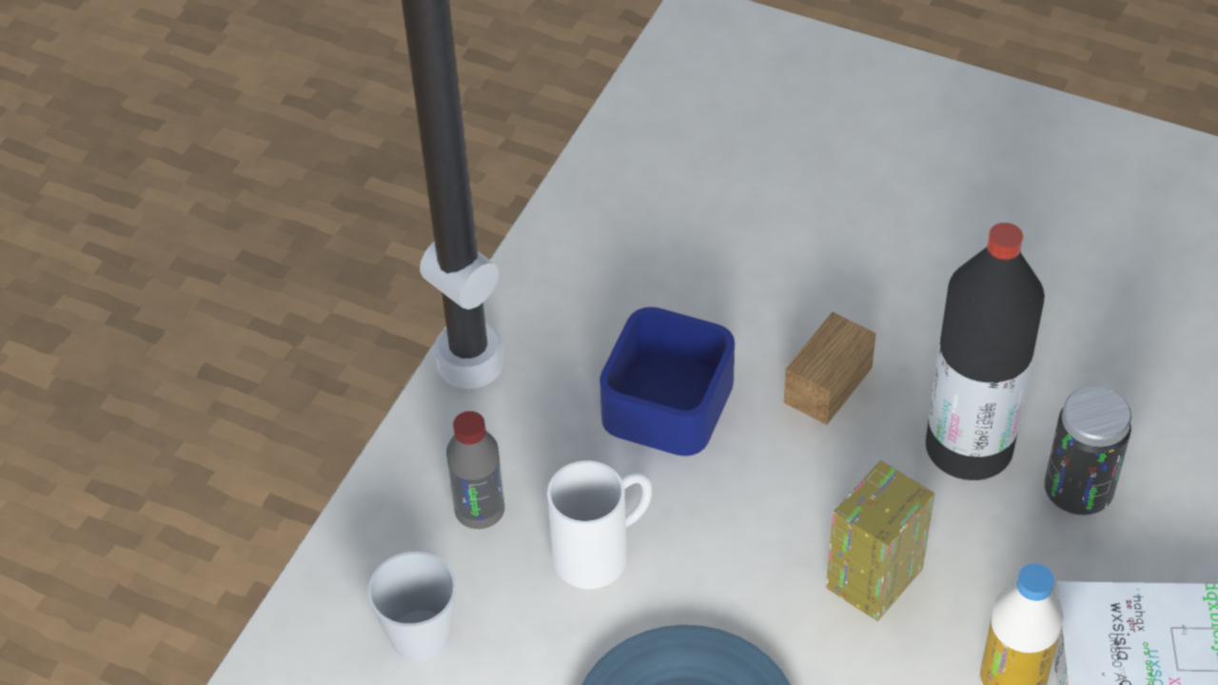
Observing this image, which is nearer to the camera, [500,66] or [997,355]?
[997,355]

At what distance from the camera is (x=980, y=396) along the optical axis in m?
2.007

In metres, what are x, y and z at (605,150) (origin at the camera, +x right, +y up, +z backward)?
(-0.004, 0.216, -2.411)

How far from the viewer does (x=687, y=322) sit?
216.5 centimetres

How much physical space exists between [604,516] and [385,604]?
0.749 ft

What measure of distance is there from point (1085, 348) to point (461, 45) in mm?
1590

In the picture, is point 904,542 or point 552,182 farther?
point 552,182

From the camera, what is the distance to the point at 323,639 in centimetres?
201.3

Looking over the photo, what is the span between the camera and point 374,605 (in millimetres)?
1941

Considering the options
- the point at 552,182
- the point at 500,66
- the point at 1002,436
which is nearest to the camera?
the point at 1002,436

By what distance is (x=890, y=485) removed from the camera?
1953 mm

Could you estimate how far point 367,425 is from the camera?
9.956 ft

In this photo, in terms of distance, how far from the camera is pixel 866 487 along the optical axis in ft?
6.406

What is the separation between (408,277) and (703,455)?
1.162 m

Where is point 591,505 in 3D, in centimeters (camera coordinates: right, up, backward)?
(-1.7, -15.6, -205.4)

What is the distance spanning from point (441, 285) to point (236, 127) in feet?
4.688

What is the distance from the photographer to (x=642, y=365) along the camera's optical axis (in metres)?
2.209

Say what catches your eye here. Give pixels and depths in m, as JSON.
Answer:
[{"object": "block", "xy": [829, 367], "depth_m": 2.133}]
